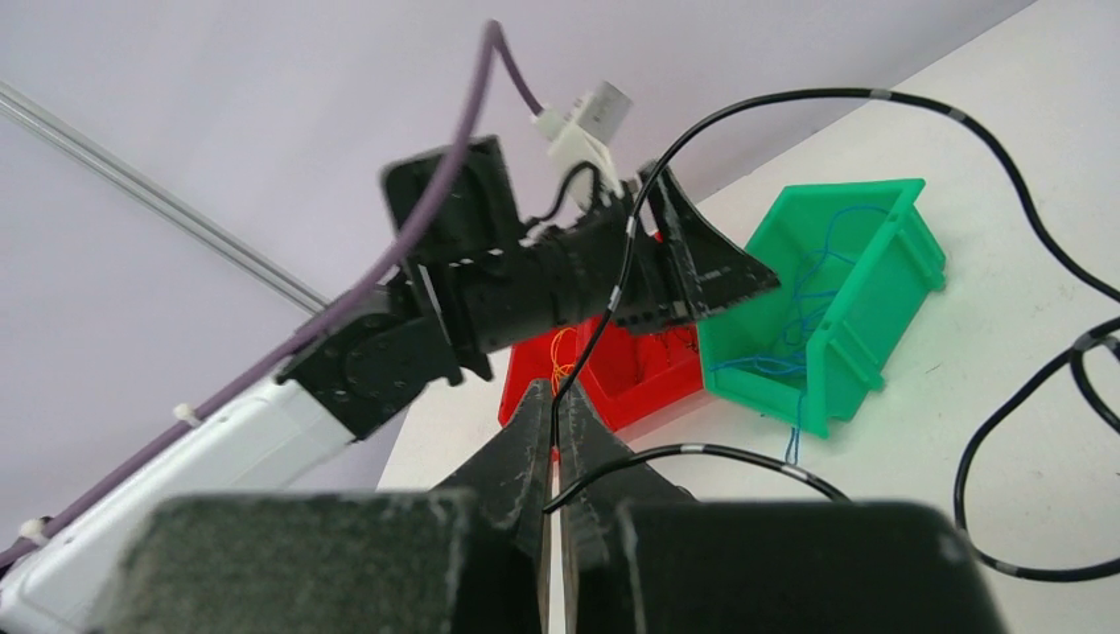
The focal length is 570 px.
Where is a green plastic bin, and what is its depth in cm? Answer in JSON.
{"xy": [830, 329], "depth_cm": 35.7}
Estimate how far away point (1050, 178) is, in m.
0.402
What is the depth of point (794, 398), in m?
0.394
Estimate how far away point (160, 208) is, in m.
0.893
